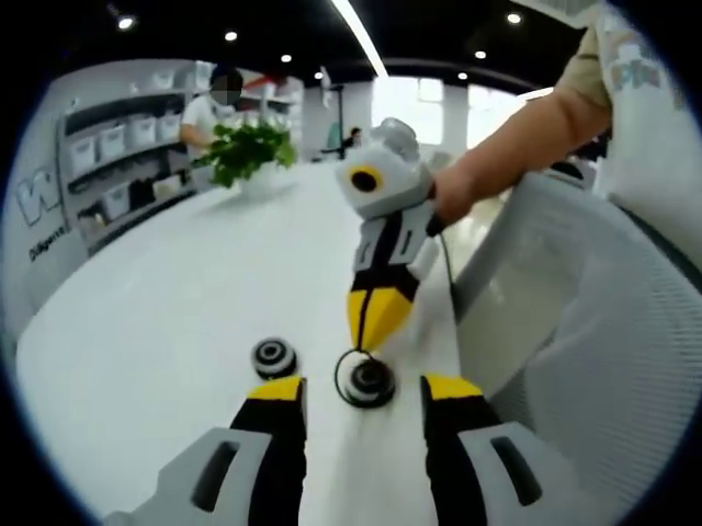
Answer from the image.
Is it the case that the wheel at (369, 381) is closer to the camera than point (218, 252)? Answer yes or no. Yes.
Tell me the distance from the viewpoint to point (318, 269). Reply in plain English. It's 346 mm away.
is point (267, 264) nearer to camera compared to point (430, 75)
Answer yes or no. Yes.
Is point (338, 231) nearer the camera than point (274, 110), or is it the reverse? Reply in plain English. Point (338, 231) is closest.
Give me the range from the camera to point (201, 378). Reply in plain English. That's 176 mm.
What is the true 3D distance from point (201, 378) to the wheel at (369, 381)? Reply in plain English. Somewhere around 168 mm.
